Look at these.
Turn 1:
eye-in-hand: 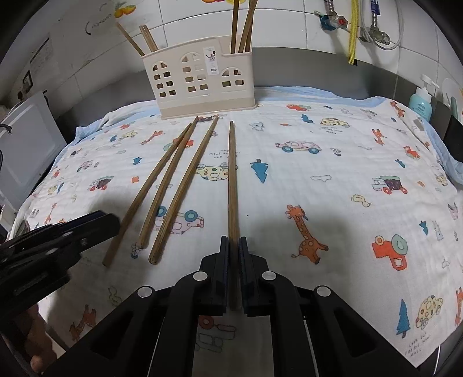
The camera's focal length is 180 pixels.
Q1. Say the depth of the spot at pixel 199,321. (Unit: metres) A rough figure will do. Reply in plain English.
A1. The camera is 0.10 metres from the spot at pixel 199,321.

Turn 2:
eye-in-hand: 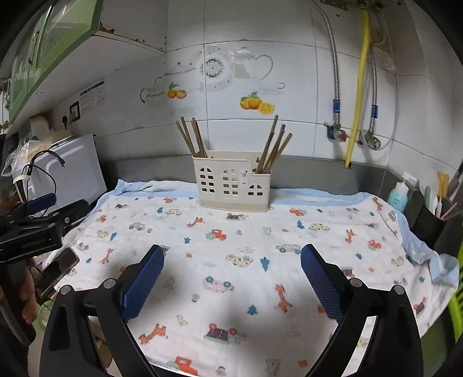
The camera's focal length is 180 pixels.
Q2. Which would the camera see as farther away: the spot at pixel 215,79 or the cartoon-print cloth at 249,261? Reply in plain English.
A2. My answer is the spot at pixel 215,79.

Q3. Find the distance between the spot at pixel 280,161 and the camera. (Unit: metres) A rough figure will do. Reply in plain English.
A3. Somewhere near 0.51 metres.

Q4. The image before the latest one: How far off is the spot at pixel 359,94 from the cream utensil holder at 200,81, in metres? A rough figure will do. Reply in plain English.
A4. 0.42 metres or so.

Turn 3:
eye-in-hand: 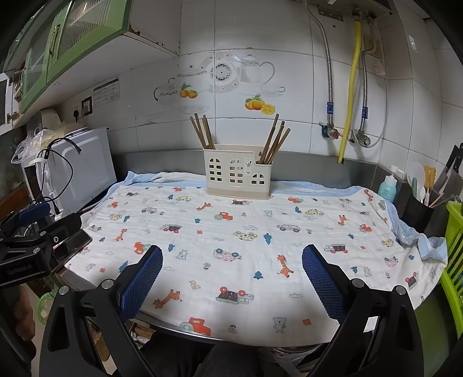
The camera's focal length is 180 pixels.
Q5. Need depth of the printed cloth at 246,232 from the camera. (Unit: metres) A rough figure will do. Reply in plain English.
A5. 0.39 metres from the camera.

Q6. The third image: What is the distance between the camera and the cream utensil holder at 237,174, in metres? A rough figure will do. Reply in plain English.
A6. Maybe 0.50 metres.

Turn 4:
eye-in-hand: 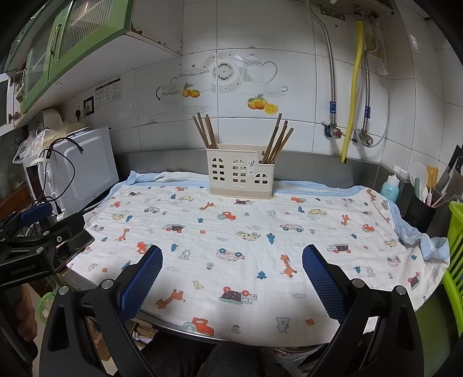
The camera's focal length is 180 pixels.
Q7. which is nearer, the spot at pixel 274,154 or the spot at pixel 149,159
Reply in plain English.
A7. That's the spot at pixel 274,154.

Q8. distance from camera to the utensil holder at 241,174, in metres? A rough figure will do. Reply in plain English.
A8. Estimated at 0.50 metres.

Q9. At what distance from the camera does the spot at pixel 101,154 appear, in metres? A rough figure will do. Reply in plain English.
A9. Estimated at 0.52 metres.

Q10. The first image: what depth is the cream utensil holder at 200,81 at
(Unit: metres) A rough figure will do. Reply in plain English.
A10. Its depth is about 0.26 metres.

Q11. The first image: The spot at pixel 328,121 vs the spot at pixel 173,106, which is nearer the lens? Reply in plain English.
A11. The spot at pixel 328,121 is nearer.

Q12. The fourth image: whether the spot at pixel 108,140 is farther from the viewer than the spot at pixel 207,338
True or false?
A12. true

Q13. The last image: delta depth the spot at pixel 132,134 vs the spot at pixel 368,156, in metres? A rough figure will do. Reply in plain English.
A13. 0.10 metres behind.

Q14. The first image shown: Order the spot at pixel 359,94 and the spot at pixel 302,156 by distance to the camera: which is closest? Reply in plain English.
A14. The spot at pixel 302,156 is in front.

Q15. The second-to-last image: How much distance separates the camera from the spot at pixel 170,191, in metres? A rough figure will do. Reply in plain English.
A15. It's about 0.57 metres away.

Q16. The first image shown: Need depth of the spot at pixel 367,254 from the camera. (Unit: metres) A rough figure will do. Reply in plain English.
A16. Somewhere near 0.11 metres.

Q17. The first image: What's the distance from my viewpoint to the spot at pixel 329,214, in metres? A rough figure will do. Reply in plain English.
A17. Depth: 0.14 metres.

